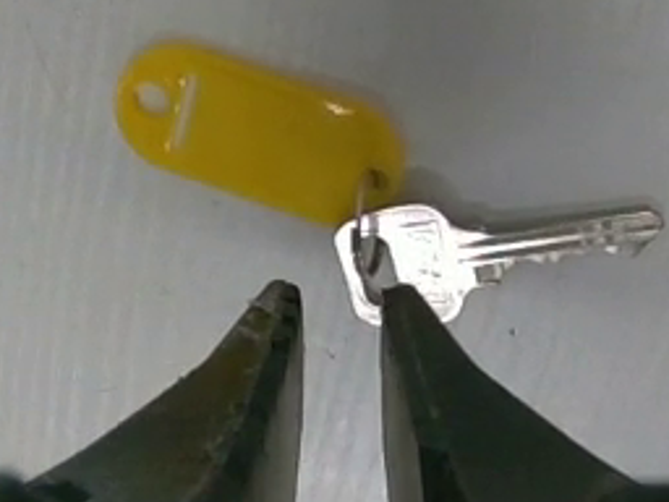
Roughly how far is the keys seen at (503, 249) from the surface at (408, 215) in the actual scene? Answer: 17 mm.
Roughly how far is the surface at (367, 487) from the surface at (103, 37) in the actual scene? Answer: 96 mm.
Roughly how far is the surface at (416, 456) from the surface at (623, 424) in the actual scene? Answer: 104 mm.
